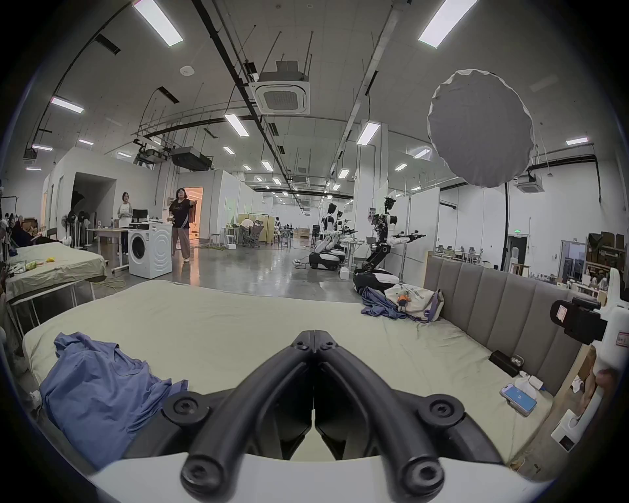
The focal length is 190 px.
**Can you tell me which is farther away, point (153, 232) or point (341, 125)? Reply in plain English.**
Of point (153, 232) and point (341, 125), the more distant from the viewpoint is point (341, 125).

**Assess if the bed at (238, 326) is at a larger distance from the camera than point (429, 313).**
No.

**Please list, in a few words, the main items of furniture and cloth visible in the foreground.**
Bed, padded grey headboard, blue cloth

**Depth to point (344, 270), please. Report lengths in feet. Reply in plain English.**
The distance between the lens and point (344, 270) is 12 ft.

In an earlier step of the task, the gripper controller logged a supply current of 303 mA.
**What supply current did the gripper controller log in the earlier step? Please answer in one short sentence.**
The gripper controller logged a supply current of 303 mA.

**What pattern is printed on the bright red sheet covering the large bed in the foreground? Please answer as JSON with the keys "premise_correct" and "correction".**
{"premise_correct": false, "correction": "The sheet is not bright red; it is a plain, pale yellowish-green."}

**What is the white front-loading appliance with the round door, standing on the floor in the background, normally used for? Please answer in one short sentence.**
It is normally used for washing clothes and other laundry.

